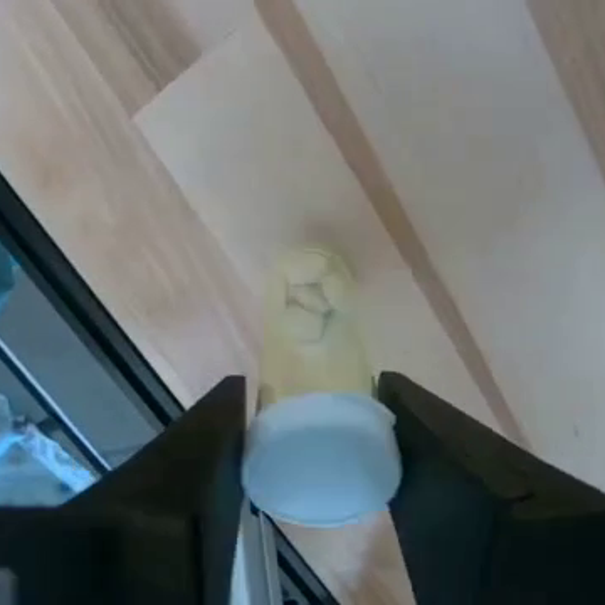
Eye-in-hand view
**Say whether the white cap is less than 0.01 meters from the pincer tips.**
no

